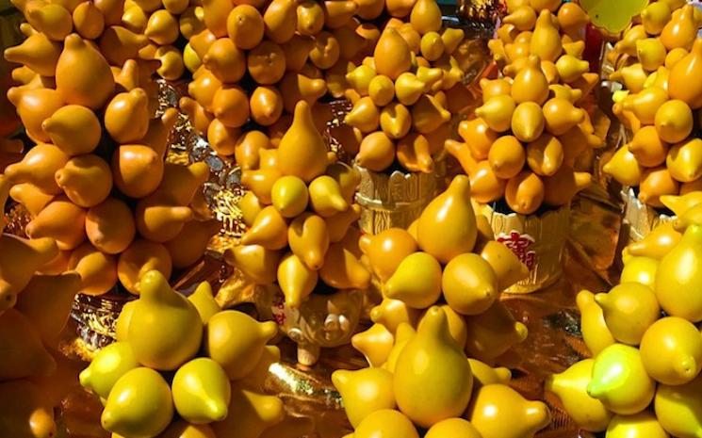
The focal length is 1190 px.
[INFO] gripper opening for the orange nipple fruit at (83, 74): 4.7cm.
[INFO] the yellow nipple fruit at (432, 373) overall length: 8.2cm.
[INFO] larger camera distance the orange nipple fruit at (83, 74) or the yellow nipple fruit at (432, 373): The orange nipple fruit.
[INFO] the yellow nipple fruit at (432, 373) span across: 5.3cm.
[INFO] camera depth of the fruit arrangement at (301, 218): 106.6cm.
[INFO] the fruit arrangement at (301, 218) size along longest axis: 18.2cm.
